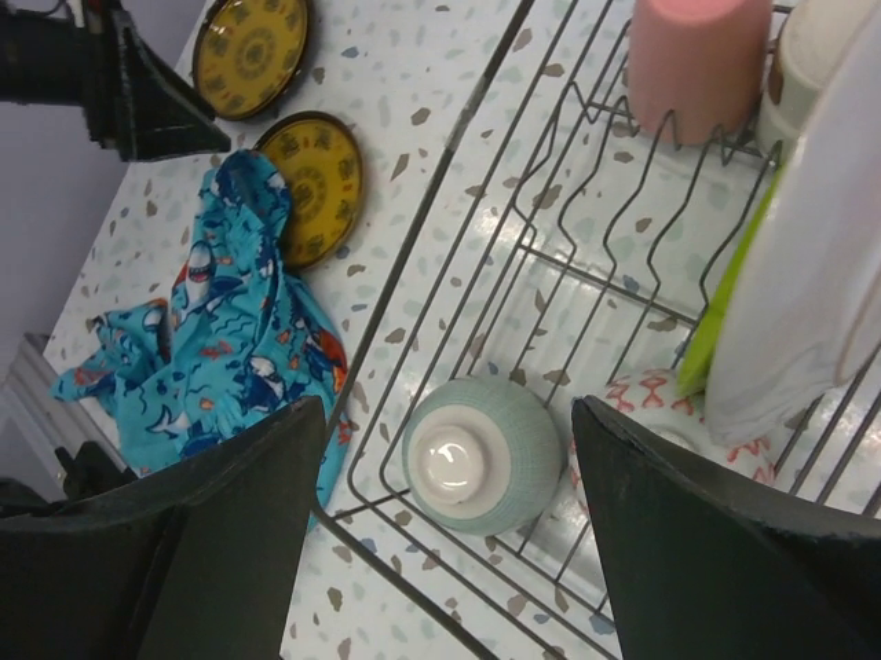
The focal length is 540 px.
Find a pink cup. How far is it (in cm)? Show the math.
Position in the image: (695, 62)
Opposite edges: (628, 72), (761, 72)
Size in the image = 761 − 628 = 133 px
Physical size ≈ 7.0 cm
Distance from the camera = focal length × physical size ÷ size in the image = 540 × 7.0 ÷ 133 = 28.4 cm
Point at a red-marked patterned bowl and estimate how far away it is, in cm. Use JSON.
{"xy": [647, 398], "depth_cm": 29.5}
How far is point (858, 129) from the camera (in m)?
0.157
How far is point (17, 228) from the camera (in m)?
0.612
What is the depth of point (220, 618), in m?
0.083
